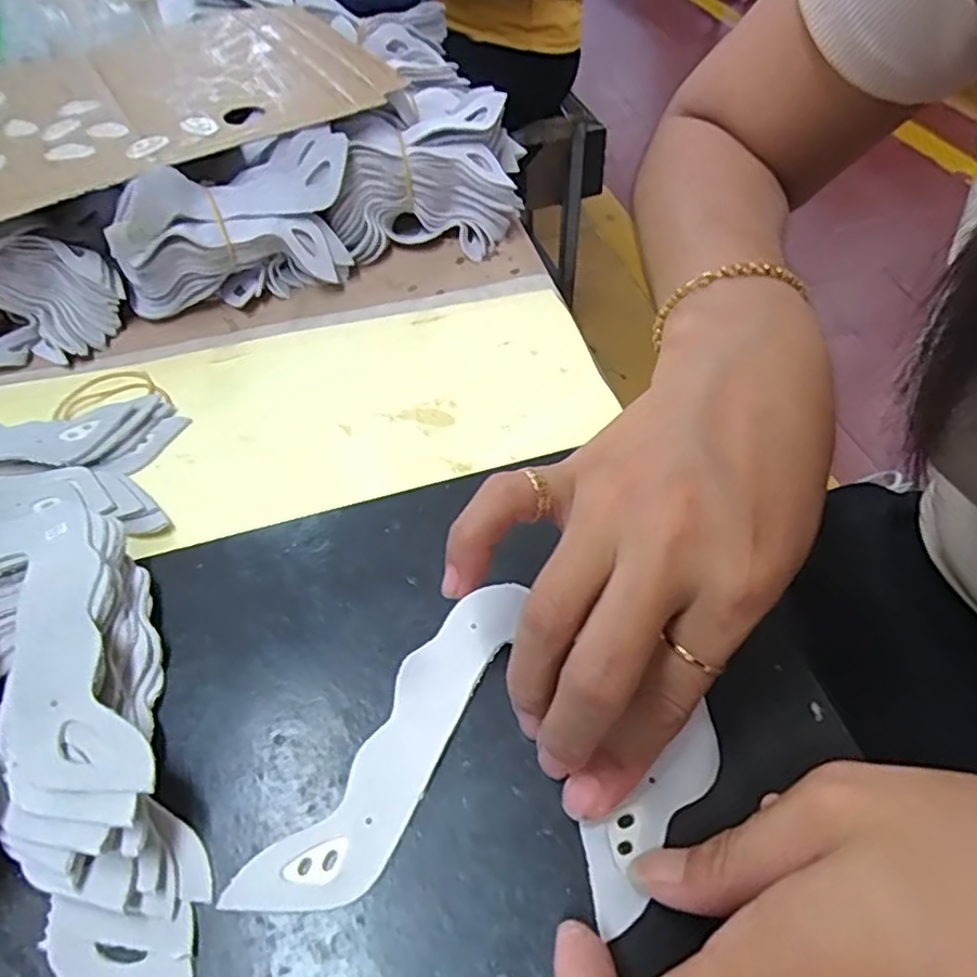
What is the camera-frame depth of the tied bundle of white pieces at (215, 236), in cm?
39.3
